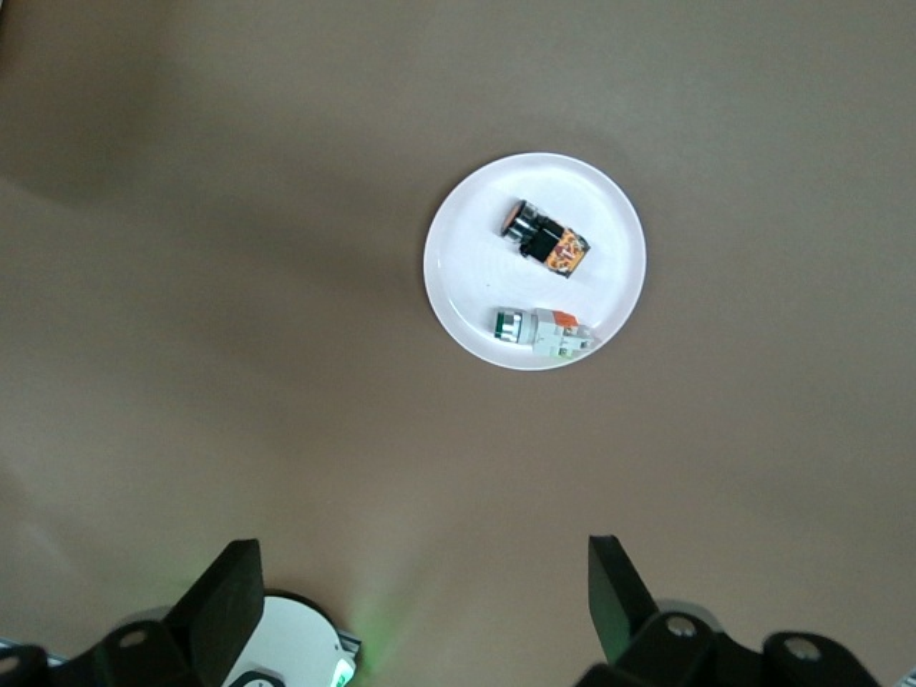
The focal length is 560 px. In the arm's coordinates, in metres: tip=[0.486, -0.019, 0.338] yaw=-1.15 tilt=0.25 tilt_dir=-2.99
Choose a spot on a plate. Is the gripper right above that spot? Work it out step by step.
Plate: at (478, 275)
Spot straight below the gripper: (470, 278)
Error right in the image ≈ 0.008 m
Error up in the image ≈ 0.002 m
Image right, in the arm's axes = (cos(yaw), sin(yaw)) = (cos(-1.15), sin(-1.15)) = (0.408, -0.913)
Image up, in the arm's axes = (-sin(yaw), cos(yaw)) = (0.913, 0.408)
Move = error right · image right + error up · image up = 0.008 · (0.408, -0.913) + 0.002 · (0.913, 0.408) = (0.005, -0.006) m
New position = tip + move = (0.486, -0.019) + (0.005, -0.006) = (0.491, -0.025) m
Length of the move = √(0.005² + (-0.006)²) = 0.008 m
Lined up (within 0.02 m)? 0.008 < 0.02, so yes
